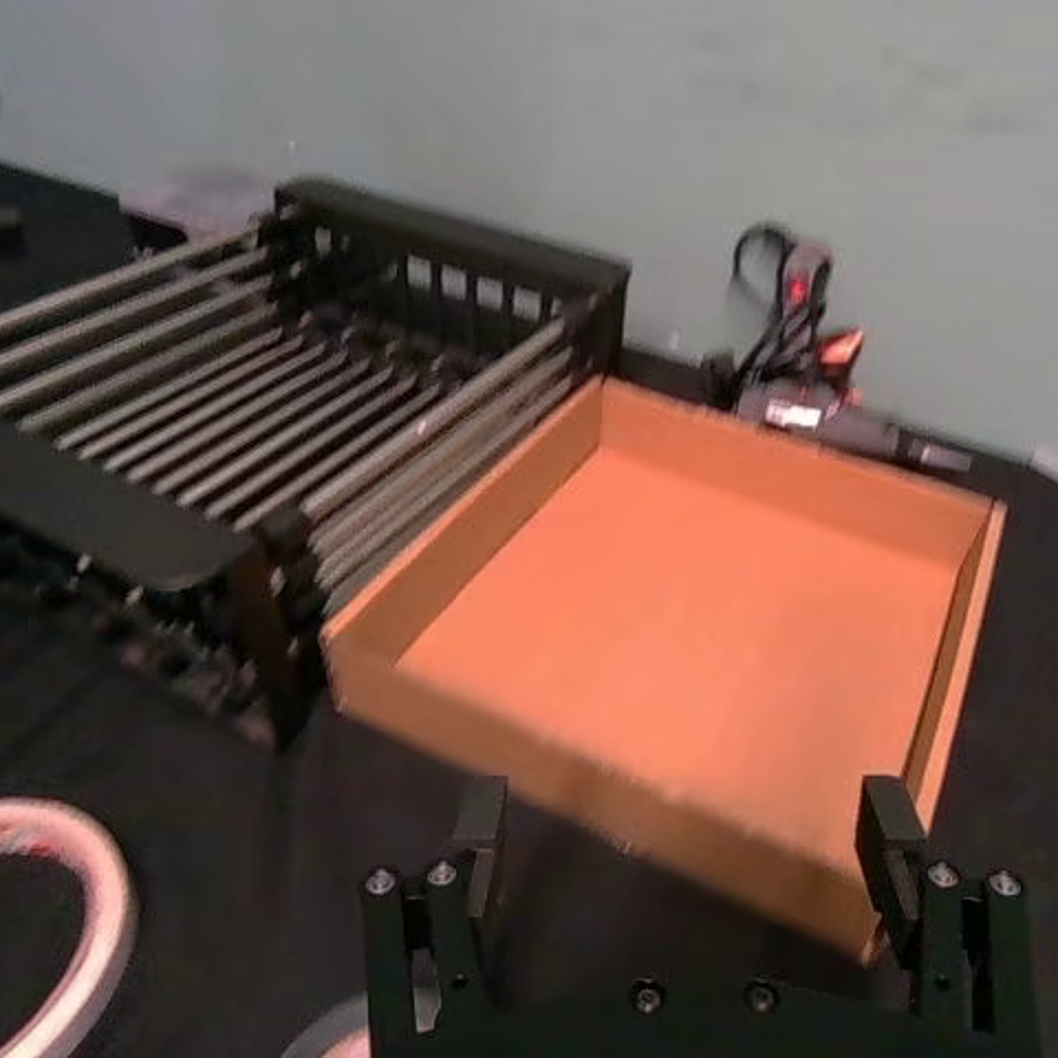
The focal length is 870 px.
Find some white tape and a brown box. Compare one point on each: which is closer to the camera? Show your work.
White tape: at (16, 825), depth ≈ 26.0 cm
Brown box: at (686, 618), depth ≈ 36.0 cm
Comparison: 26.0 < 36.0
Closer: white tape
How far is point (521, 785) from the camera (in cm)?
28.7
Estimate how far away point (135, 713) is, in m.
0.304
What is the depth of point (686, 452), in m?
0.428
